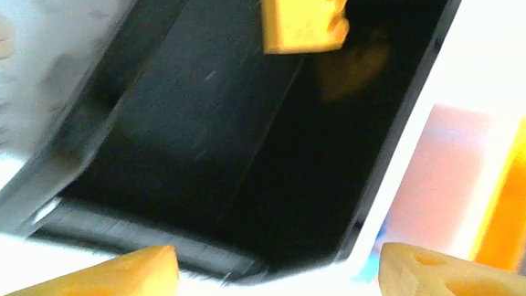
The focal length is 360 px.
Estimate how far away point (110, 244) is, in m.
0.13
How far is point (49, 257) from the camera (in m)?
0.15
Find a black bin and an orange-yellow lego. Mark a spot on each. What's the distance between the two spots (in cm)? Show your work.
Black bin: pixel (188, 120), depth ≈ 17.8 cm
Orange-yellow lego: pixel (305, 18), depth ≈ 17.9 cm
Offset across the image ≈ 7.8 cm
Depth offset = 17.9 − 17.8 = 0.1 cm
Total distance = √(offset across the image² + depth offset²) = √(7.8² + 0.1²) = 7.8 cm
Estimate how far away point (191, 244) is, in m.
0.14
